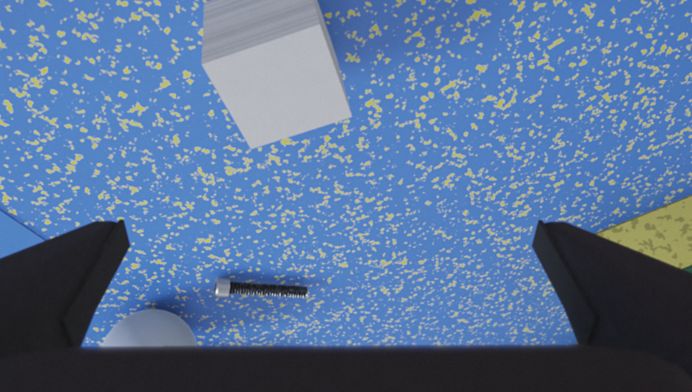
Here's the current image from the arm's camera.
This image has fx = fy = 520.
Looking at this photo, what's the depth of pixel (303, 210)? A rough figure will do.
Depth: 22 cm.
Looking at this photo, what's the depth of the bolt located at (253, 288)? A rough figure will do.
Depth: 24 cm.
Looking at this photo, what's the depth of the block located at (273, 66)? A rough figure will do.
Depth: 13 cm.
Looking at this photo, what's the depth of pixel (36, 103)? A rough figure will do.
Depth: 16 cm.
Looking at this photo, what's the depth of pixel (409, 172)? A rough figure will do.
Depth: 21 cm.
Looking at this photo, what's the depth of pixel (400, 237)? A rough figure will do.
Depth: 24 cm.
